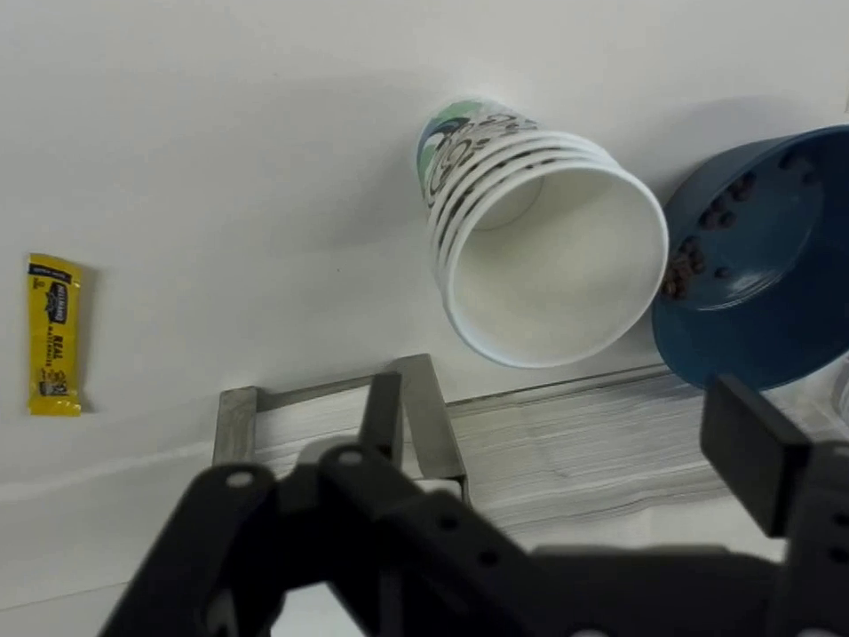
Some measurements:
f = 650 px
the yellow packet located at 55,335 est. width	2.5 cm.
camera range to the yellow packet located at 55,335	37.5 cm.
